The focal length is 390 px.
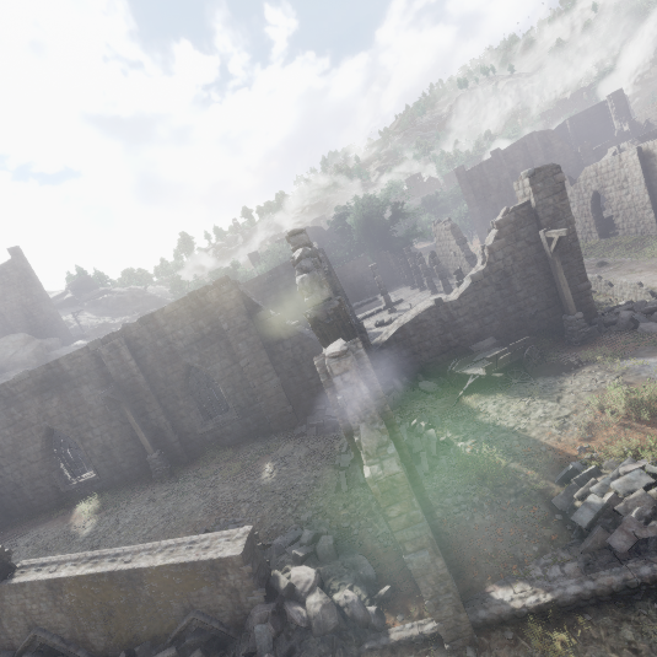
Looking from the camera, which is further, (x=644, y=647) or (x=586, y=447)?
(x=586, y=447)

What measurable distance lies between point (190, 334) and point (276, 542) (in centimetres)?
1032

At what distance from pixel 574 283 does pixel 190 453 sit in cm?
1901

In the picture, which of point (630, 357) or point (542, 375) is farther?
point (542, 375)

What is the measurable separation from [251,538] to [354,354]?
5.02m

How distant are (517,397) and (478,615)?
772 centimetres

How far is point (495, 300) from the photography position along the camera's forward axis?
57.4 ft

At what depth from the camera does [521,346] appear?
1519cm

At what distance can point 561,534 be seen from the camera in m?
8.29

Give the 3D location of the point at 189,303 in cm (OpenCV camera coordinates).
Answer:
(-613, -104, 1729)

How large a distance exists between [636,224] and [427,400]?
954 inches

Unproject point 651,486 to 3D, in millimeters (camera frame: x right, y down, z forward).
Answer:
(6794, 3353, 8252)

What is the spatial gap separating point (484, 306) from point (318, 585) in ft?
43.5

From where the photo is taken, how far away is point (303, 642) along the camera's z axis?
7860 millimetres

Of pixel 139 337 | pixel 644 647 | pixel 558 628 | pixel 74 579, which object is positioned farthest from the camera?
pixel 139 337

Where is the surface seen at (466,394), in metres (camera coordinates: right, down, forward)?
(5.26, 2.57, 15.05)

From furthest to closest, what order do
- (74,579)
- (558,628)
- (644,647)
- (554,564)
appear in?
(74,579) → (554,564) → (558,628) → (644,647)

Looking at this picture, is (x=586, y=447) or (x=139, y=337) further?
(x=139, y=337)

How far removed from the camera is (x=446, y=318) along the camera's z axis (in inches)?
691

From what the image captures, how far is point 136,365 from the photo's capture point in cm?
1745

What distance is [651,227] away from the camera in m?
27.0

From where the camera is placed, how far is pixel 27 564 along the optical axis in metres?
9.57

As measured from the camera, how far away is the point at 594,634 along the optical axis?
6656mm
